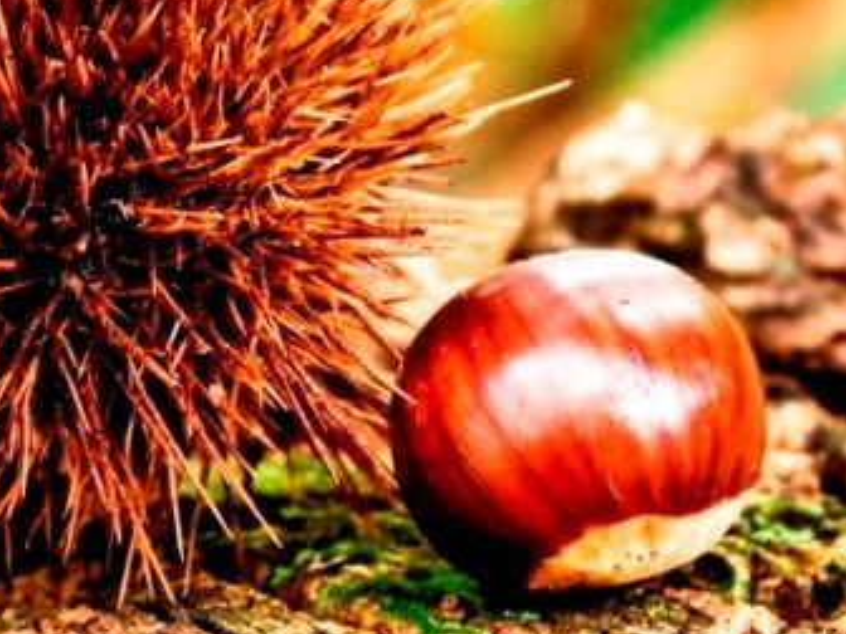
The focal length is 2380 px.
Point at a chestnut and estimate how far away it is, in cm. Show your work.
Pixel: (577, 421)
Edges: (396, 471), (759, 371)
Size in pixels = sqrt((759 - 396)**2 + (471 - 371)**2) = 377 px
Actual size ~ 2.9 cm
Depth = focal length * actual size / size in pixels = 2380 * 2.9 / 377 = 18.3 cm
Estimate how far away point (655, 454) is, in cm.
18.0
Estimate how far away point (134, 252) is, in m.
0.187
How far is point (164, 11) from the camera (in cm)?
18.4
